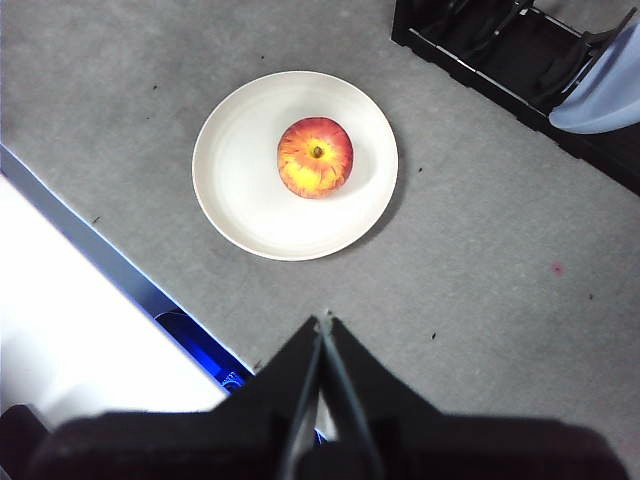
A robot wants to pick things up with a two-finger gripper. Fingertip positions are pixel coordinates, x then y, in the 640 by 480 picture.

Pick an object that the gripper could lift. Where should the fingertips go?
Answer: [[268, 169], [363, 156]]

